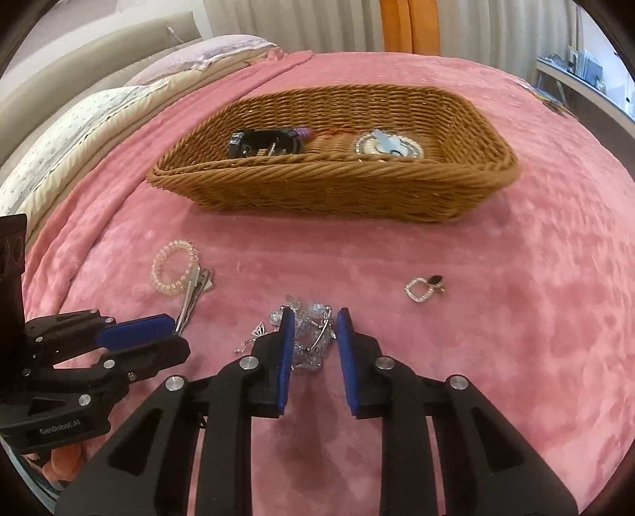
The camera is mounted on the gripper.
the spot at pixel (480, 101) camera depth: 32 centimetres.
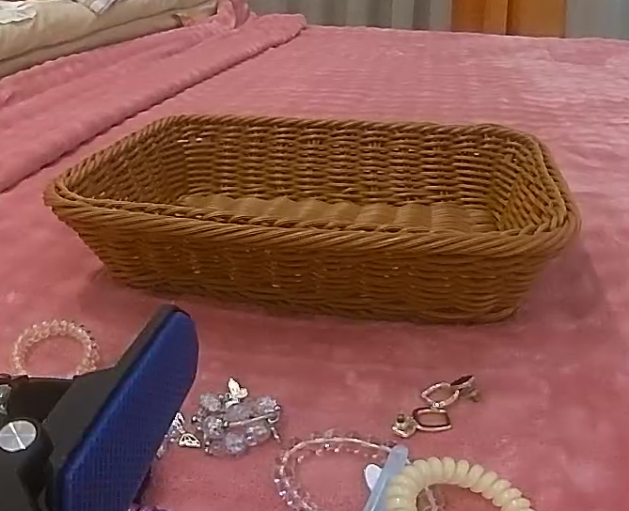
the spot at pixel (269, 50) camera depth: 110 centimetres.
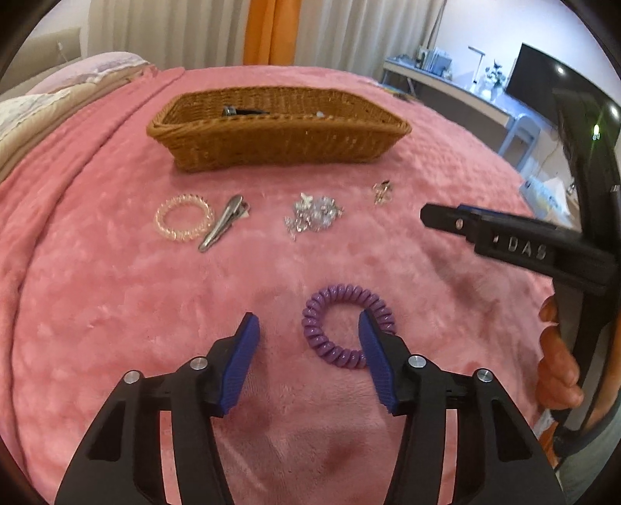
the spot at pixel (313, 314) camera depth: 13 centimetres.
